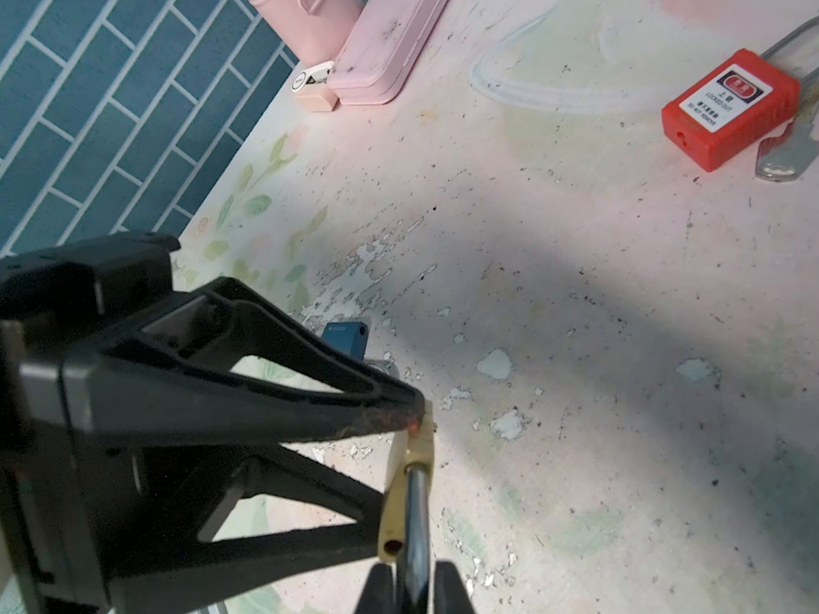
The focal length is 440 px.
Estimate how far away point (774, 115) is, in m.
0.217
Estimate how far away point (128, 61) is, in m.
0.522
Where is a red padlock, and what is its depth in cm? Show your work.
Pixel: (746, 96)
Endpoints: (745, 49), (794, 114)
Size in the image = sqrt((794 - 745)^2 + (114 - 49)^2) = 81 px
Real size: about 4.1 cm
Distance from the camera = focal length * real size / size in the image = 440 * 4.1 / 81 = 22.3 cm
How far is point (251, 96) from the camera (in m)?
0.619
